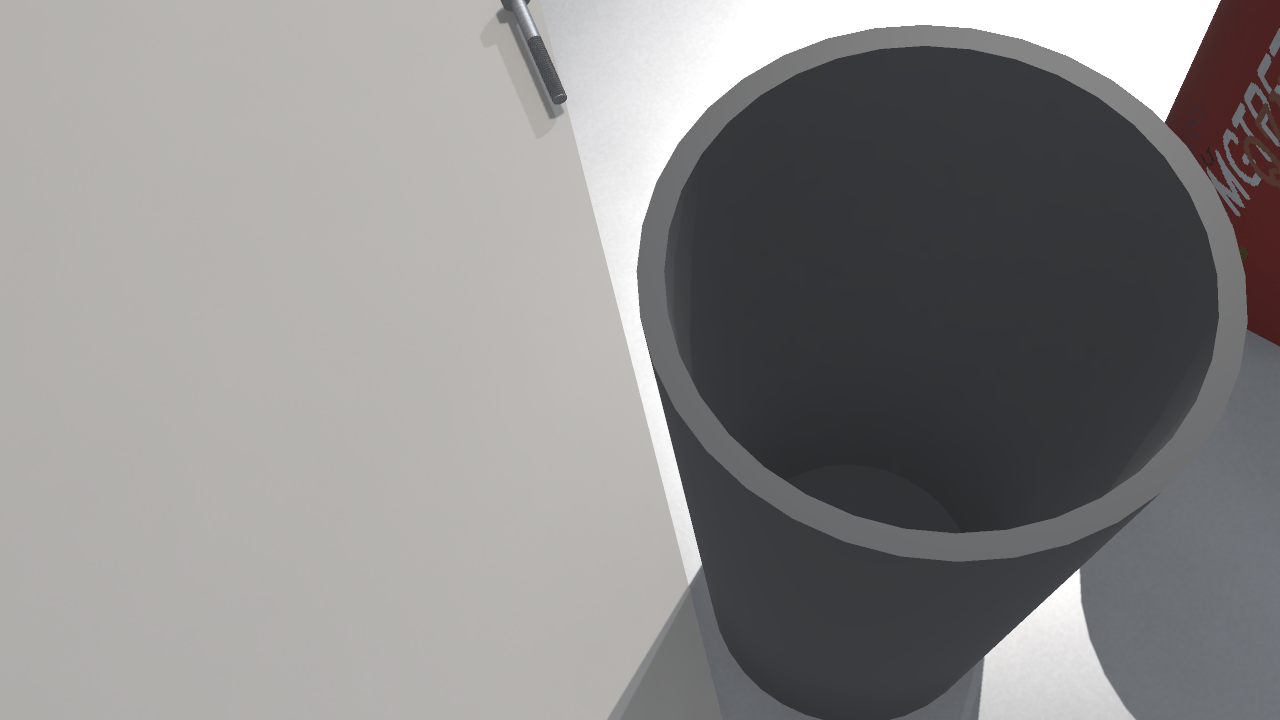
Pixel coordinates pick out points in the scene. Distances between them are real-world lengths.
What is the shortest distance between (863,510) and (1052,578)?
0.09 m

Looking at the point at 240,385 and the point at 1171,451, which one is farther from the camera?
the point at 240,385

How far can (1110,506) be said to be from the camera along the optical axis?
175mm

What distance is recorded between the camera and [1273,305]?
0.29m

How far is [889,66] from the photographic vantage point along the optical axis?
0.664ft

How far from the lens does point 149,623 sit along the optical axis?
284 mm

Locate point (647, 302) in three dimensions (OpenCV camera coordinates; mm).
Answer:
(1, -6, 186)

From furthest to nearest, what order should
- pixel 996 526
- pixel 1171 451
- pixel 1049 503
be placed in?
pixel 996 526 → pixel 1049 503 → pixel 1171 451

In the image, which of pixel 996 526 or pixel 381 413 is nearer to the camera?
pixel 996 526

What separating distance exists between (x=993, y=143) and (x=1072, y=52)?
0.13 meters

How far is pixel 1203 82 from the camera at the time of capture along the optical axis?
280mm

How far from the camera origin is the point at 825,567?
187 mm

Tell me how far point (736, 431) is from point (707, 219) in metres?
0.06

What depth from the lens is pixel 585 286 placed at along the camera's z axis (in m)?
0.31

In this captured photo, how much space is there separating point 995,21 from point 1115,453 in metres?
0.14

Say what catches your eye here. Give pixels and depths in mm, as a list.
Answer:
- cup (925, 348): 255 mm

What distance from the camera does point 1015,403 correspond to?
0.25 m

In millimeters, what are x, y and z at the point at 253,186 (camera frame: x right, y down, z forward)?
(-72, -32, 320)
